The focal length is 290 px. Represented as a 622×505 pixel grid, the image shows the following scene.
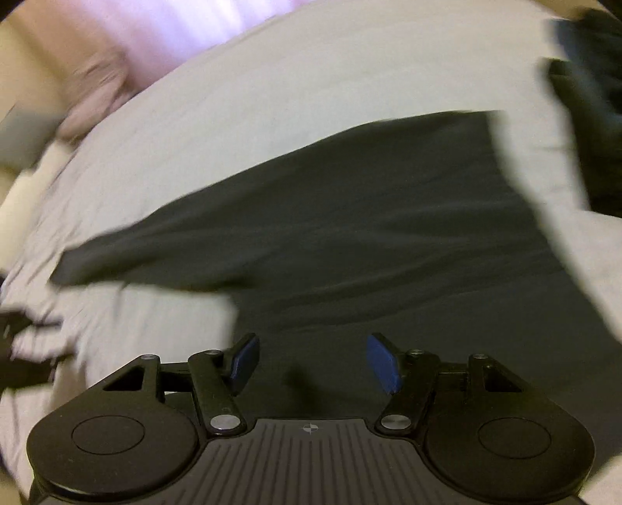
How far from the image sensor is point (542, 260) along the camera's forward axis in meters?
0.169

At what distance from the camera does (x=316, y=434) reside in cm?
5.3

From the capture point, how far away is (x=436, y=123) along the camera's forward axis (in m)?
0.266

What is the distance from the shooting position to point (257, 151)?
1.169 feet

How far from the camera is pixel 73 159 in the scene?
2.634 feet

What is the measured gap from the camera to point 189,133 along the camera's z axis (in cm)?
46.6

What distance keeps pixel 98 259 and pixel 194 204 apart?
221 millimetres

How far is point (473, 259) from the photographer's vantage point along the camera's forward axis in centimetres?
19.1

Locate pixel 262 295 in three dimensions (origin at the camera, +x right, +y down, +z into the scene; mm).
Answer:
(-35, 27, 249)

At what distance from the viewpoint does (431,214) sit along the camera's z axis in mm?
222

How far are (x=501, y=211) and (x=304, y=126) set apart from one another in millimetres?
265

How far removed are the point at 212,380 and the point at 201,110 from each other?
1.907 feet

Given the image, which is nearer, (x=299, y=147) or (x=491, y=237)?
(x=491, y=237)

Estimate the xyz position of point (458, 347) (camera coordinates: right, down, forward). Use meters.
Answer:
(0.106, 0.057, 0.166)

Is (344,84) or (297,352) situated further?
(344,84)

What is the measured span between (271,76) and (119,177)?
390mm

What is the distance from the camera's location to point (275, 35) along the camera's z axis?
1.966 ft

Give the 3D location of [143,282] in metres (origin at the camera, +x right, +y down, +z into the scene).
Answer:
(-0.206, 0.023, 0.328)

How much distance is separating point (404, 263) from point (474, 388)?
0.512ft

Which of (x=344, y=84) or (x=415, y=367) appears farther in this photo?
(x=344, y=84)

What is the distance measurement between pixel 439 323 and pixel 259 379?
0.143 meters

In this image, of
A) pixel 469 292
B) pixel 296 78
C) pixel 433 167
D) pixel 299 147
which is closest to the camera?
pixel 469 292

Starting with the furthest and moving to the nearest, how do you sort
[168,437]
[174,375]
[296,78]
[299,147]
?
[296,78] > [299,147] > [174,375] > [168,437]
